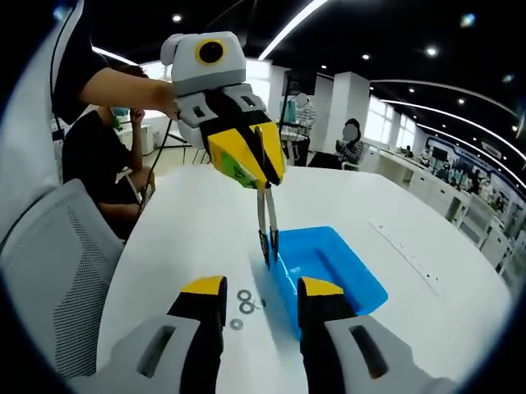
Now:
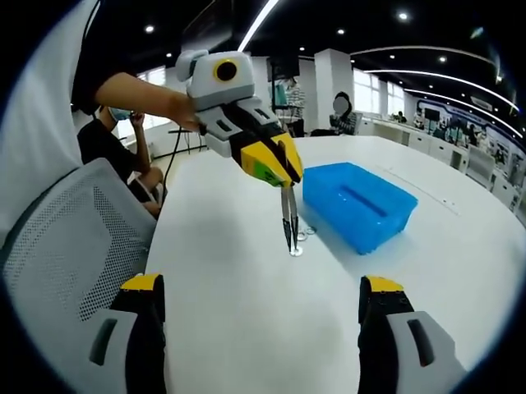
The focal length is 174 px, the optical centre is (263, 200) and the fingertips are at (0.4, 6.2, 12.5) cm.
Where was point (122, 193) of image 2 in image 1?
[90, 217]
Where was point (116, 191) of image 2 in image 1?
[85, 215]
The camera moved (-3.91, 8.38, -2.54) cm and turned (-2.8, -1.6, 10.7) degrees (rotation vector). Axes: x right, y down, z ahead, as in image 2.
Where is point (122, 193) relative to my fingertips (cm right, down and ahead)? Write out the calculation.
Match in image 1: (90, 217)
Lens distortion: too large to triangulate
Depth: about 21.5 cm
Right of the camera: about -23.3 cm
Down from the camera: about -1.2 cm
From the fingertips = (right, down, depth) - fingertips = (-23.3, -1.2, 21.5) - (0.4, 6.2, 12.5) = (-23.7, -7.4, 9.0) cm
Between the fingers? no
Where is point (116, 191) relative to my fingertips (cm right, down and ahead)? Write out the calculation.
Match in image 1: (85, 215)
Lens distortion: too large to triangulate
Depth: about 20.5 cm
Right of the camera: about -23.8 cm
Down from the camera: about -1.4 cm
From the fingertips = (right, down, depth) - fingertips = (-23.8, -1.4, 20.5) - (0.4, 6.2, 12.5) = (-24.2, -7.6, 8.0) cm
Between the fingers? no
